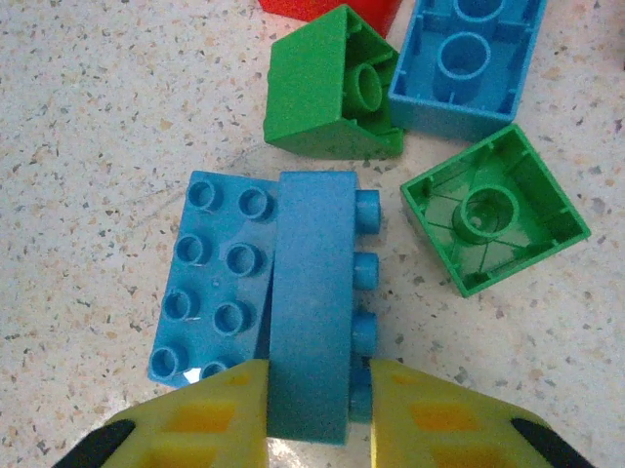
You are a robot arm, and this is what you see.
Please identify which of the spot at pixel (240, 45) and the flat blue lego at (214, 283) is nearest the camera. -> The flat blue lego at (214, 283)
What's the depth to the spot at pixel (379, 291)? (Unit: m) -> Roughly 0.117 m
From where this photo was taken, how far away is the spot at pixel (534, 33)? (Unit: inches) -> Roughly 3.7 in
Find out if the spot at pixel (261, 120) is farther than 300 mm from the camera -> Nope
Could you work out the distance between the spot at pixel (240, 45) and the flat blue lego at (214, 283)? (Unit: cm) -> Roughly 8.8 cm
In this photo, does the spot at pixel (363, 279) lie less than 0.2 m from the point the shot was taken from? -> Yep
